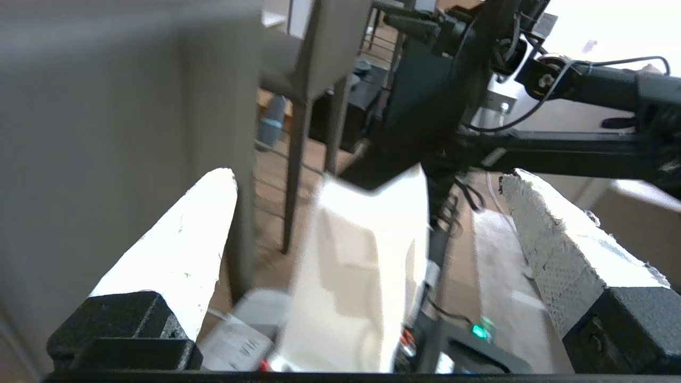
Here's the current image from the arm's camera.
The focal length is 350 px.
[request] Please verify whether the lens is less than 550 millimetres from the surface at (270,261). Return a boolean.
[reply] False
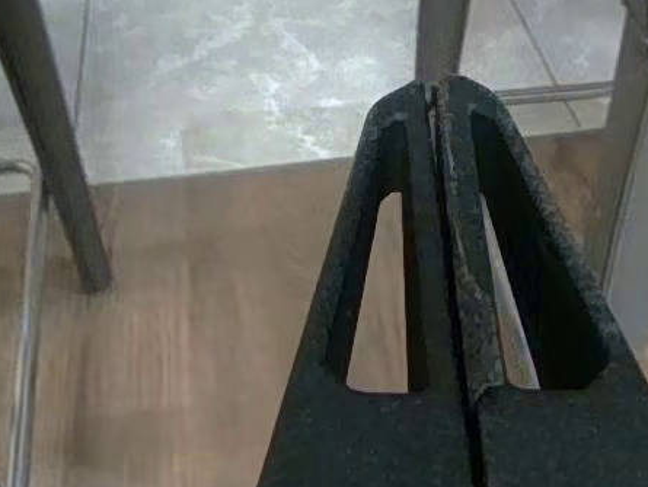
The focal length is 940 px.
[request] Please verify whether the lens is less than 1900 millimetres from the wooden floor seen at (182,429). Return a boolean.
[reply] True
